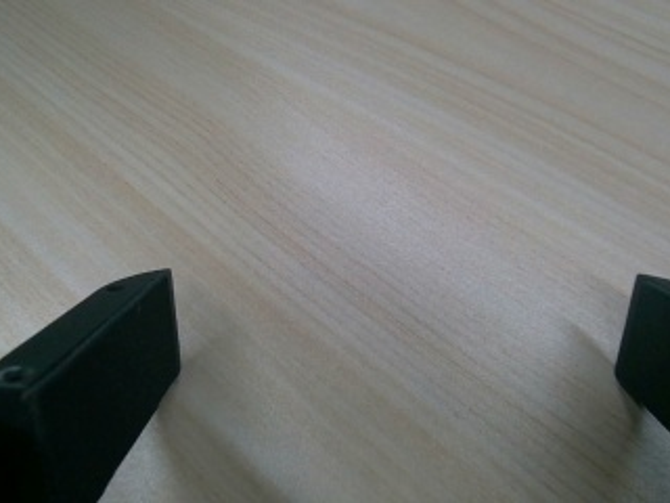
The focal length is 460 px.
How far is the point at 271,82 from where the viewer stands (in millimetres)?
138

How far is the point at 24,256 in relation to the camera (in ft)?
0.38

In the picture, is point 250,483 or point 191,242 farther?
point 191,242

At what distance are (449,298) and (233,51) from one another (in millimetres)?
102

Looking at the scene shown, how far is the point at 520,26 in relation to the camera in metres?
0.15

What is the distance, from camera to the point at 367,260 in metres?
0.11

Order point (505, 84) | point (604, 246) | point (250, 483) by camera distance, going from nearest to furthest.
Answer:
1. point (250, 483)
2. point (604, 246)
3. point (505, 84)

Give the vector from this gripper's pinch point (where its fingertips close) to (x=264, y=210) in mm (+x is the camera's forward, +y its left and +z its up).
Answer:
(7, 31, 19)

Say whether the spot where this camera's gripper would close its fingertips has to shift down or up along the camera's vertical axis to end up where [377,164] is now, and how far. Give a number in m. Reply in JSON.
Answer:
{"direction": "up", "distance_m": 0.032}

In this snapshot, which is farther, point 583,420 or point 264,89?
point 264,89

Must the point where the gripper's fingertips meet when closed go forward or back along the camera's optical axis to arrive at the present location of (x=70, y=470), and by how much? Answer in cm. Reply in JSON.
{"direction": "back", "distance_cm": 5.3}

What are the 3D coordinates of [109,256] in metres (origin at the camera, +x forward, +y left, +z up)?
(0.114, 0.056, -0.001)

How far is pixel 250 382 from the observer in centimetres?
10.0

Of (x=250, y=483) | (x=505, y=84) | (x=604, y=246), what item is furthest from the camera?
(x=505, y=84)

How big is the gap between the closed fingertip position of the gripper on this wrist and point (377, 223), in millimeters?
16

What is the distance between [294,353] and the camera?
102mm

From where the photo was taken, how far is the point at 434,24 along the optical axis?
14.7 cm

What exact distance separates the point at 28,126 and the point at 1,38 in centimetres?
4.1

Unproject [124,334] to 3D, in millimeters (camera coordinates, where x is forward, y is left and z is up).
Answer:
(70, 32, -13)

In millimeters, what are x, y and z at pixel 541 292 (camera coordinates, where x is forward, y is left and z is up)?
(107, -49, -10)

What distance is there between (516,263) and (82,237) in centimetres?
10.9

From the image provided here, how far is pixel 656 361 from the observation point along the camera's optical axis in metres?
0.08

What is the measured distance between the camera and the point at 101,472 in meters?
0.07

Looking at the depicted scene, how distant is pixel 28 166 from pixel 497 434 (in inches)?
5.42

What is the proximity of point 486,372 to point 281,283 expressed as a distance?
0.168 feet

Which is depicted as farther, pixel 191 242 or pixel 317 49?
pixel 317 49
